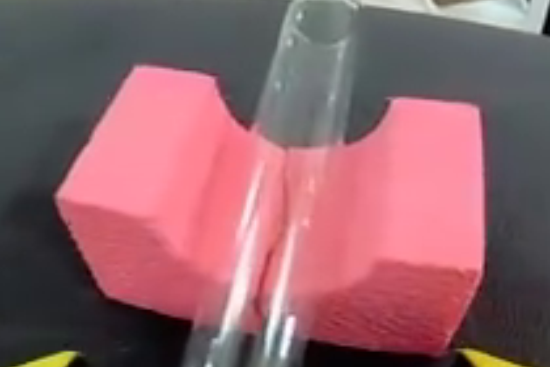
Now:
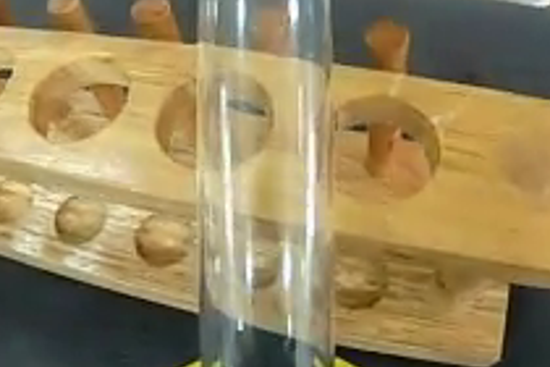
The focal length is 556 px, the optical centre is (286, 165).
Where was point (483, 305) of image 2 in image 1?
out of view
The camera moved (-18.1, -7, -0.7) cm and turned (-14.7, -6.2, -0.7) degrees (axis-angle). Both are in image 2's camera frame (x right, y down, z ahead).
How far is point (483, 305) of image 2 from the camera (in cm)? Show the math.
Same point in image 1: out of view, so can't triangulate
Depth ≈ 14.6 cm
